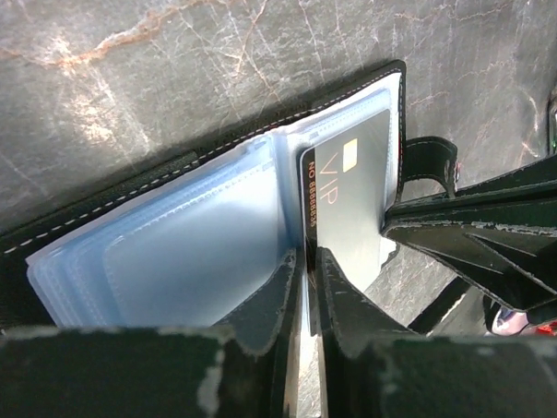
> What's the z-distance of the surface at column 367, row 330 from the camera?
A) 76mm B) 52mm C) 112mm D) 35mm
A)
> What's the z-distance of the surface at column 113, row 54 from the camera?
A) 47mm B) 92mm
B)
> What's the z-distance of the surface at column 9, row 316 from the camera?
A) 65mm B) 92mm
B)
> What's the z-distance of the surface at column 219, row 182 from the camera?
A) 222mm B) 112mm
B)
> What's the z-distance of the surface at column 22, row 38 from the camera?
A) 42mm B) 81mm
B)
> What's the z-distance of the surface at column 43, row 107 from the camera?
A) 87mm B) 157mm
A)
